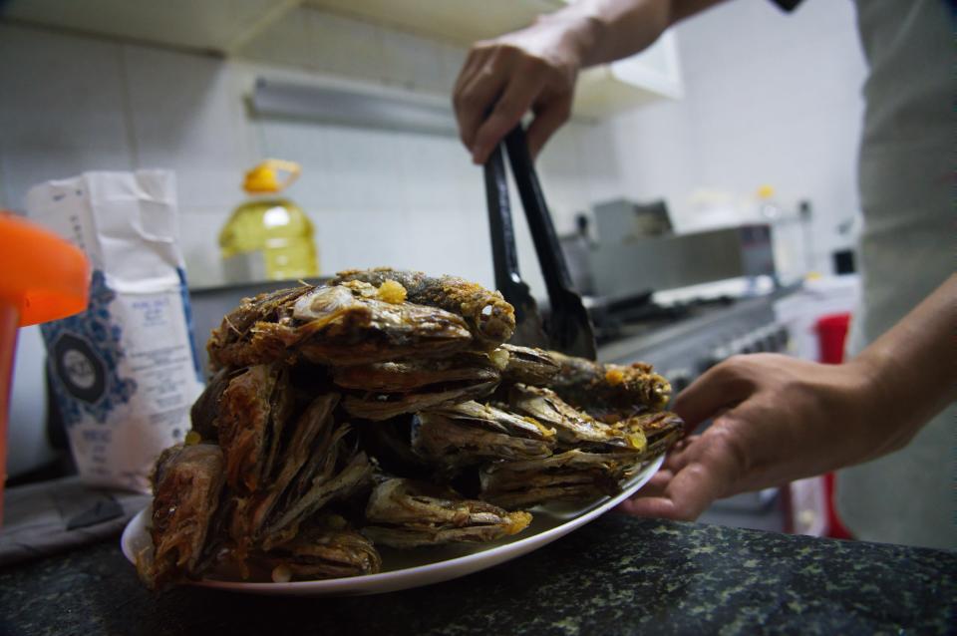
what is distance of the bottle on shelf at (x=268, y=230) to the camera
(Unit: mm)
959 mm
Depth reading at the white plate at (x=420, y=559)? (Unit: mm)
353 mm
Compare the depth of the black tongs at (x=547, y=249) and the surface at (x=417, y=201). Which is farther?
the surface at (x=417, y=201)
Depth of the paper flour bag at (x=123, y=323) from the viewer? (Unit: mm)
558 mm
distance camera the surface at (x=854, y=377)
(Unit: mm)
512 mm
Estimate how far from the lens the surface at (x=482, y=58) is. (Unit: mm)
662 mm
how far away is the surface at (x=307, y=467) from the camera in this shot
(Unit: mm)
337 mm
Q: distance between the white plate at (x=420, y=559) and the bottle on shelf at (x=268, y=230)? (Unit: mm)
712 mm
